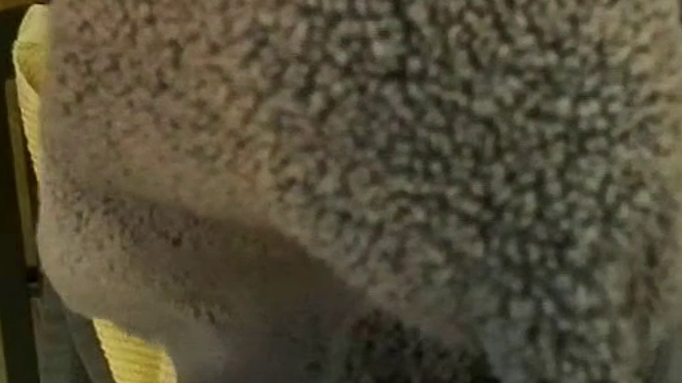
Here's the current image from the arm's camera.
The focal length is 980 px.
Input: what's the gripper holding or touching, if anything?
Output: I can't tell, since no gripper fingers are clearly visible and a fuzzy grey-brown fabric fills most of the view.
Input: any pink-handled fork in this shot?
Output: No, none in view.
Input: Length of the straight line joining the surface at <457, 209> and the surface at <535, 0>? Use cm.
Output: 2.8
Input: Could you check if the spot at pixel <378, 40> is closer to the camera than 20 cm? Return a boolean.
Output: true
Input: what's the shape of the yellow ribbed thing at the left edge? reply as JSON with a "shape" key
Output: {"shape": "unclear, only narrow strips visible"}
